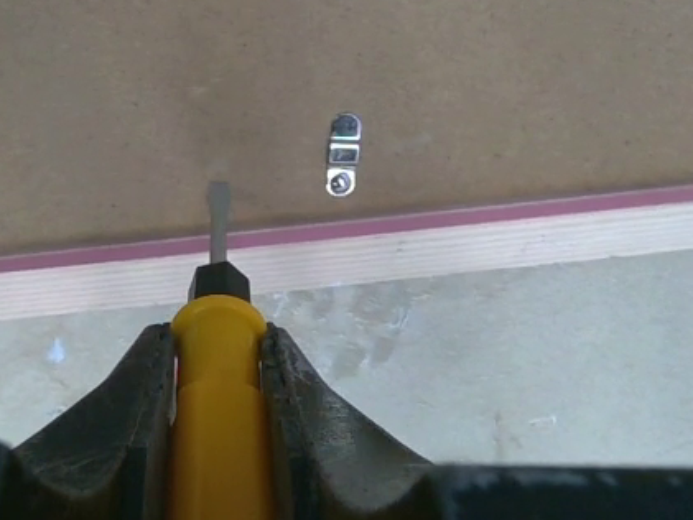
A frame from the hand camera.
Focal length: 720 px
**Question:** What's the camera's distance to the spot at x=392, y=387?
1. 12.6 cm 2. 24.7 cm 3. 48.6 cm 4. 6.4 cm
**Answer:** 2

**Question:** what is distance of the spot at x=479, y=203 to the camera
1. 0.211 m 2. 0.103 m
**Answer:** 1

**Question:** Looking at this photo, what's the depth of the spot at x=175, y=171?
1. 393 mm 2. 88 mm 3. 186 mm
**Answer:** 3

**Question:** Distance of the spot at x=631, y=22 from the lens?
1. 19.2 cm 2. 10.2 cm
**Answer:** 1

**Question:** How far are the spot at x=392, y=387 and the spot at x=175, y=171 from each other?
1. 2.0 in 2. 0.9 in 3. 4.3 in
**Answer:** 3

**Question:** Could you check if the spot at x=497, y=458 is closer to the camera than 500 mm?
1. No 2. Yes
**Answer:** 2

